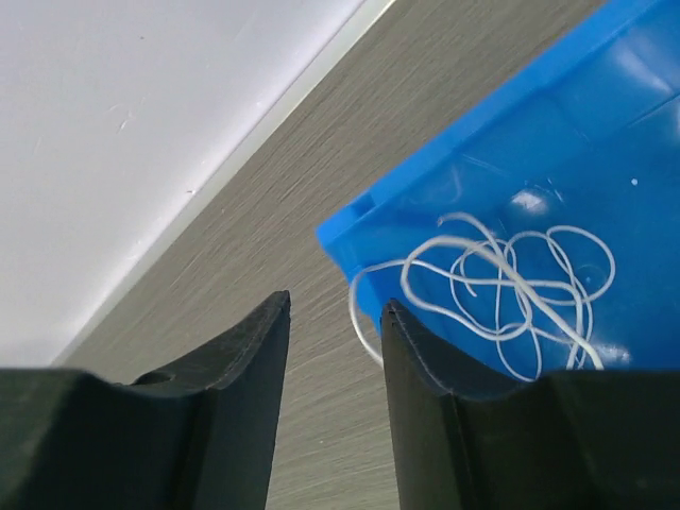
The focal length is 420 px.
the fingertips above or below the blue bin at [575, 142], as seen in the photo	below
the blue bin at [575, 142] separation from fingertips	15.1 cm
